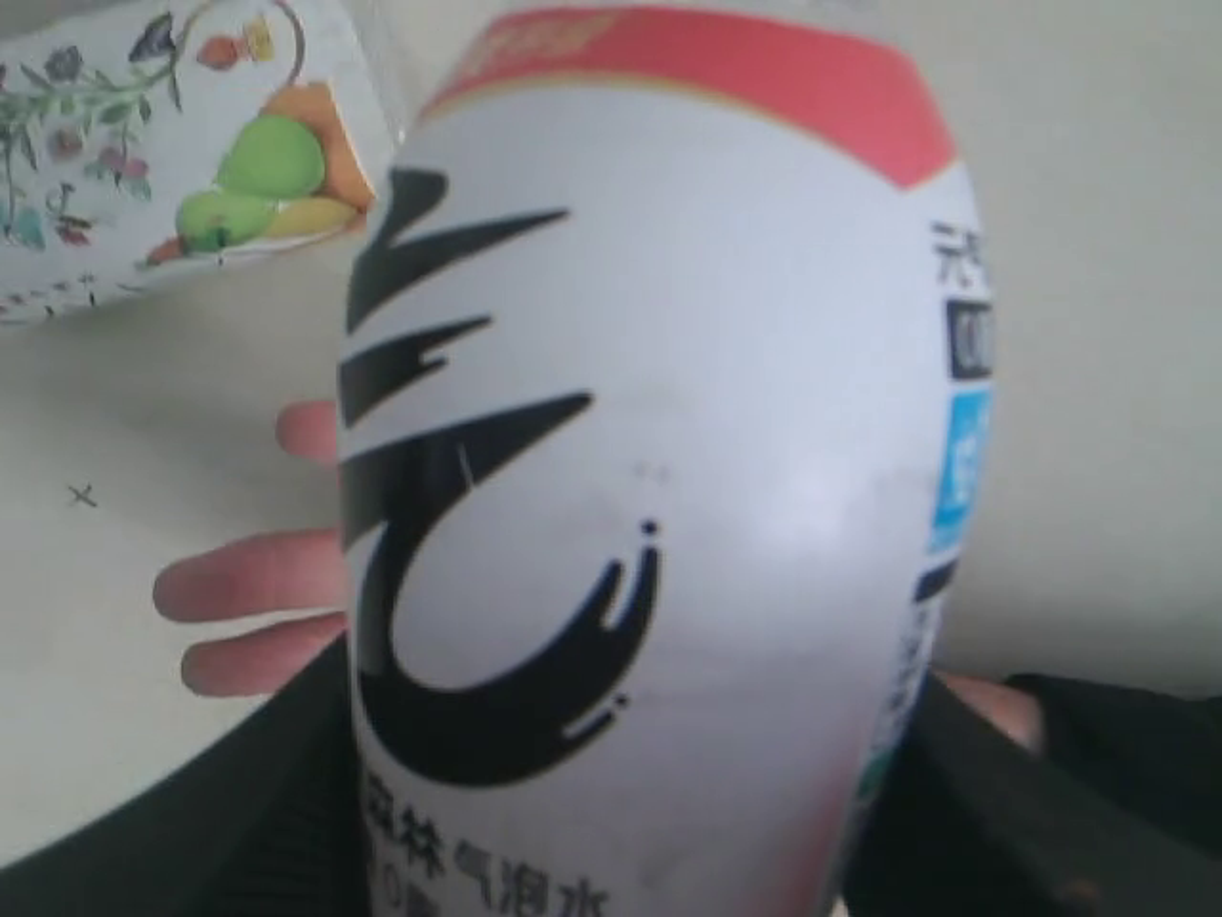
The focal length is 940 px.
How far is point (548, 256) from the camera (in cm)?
6.6
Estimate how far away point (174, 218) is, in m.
0.212
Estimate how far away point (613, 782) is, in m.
0.067
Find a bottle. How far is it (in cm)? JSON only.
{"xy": [669, 367], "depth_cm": 6.3}
